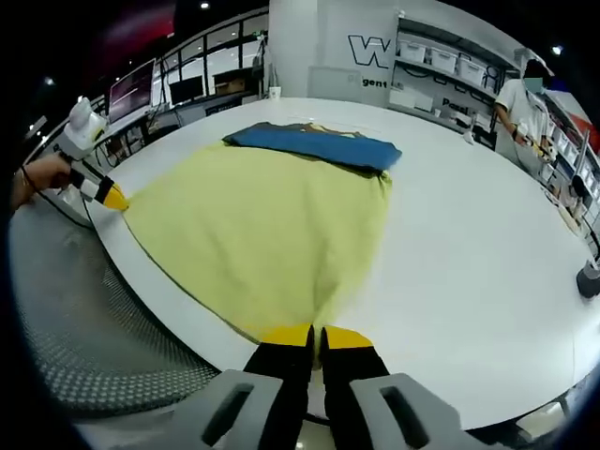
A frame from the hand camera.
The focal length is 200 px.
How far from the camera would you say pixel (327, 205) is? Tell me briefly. The camera's distance to pixel (327, 205) comes out to 215 mm.
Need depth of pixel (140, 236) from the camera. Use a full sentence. Relative to the camera, pixel (140, 236) sits at a depth of 176 mm.
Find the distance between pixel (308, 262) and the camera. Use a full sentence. As far as I can tell, pixel (308, 262) is 162 mm from the camera.
